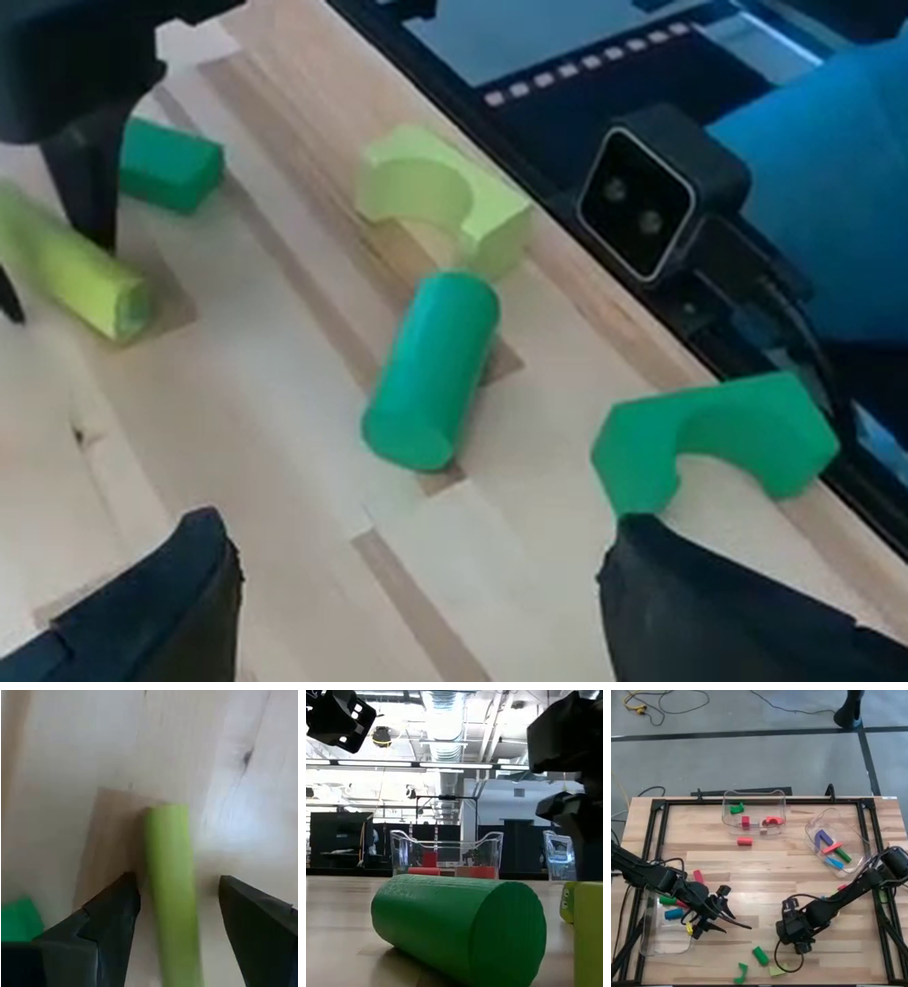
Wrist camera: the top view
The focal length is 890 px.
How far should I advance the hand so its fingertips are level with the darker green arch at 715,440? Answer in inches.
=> Approx. 6.1 inches
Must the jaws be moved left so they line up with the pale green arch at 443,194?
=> No
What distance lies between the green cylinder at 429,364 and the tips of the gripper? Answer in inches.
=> Approx. 6.4 inches
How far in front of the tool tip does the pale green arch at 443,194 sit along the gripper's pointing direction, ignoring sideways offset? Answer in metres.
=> Approx. 0.236 metres
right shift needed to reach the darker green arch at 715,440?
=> Yes
